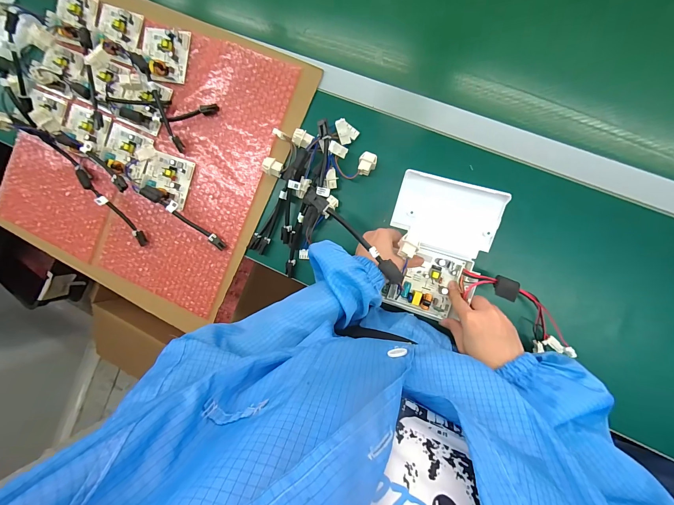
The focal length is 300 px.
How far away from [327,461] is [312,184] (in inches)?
14.49

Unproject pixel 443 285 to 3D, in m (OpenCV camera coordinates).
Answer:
(0.152, 0.047, 0.427)

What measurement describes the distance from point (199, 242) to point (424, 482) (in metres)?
0.475

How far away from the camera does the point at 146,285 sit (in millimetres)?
540

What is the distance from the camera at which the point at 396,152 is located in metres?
0.463

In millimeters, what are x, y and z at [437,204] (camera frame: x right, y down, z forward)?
(131, -63, 394)

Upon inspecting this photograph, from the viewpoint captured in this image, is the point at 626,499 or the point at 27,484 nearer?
the point at 27,484

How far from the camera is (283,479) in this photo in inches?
5.95

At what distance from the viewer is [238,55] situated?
49.5 cm

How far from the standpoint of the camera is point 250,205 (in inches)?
19.73

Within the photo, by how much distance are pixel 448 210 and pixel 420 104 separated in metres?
0.178

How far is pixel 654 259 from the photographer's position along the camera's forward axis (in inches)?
15.90

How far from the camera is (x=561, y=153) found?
0.419 metres

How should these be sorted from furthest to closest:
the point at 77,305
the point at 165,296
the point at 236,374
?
the point at 77,305
the point at 165,296
the point at 236,374

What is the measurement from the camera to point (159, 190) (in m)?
0.501

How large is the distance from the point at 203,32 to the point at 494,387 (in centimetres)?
65.7

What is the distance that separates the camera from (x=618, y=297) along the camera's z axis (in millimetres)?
418

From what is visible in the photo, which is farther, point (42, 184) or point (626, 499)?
point (42, 184)

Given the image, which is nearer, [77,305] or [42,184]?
[42,184]

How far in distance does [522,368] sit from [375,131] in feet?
1.218

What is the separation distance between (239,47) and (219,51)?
0.037 metres

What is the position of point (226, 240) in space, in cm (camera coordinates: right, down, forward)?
(-18.7, -2.1, 50.7)

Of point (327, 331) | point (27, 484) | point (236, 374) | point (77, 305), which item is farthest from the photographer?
point (77, 305)
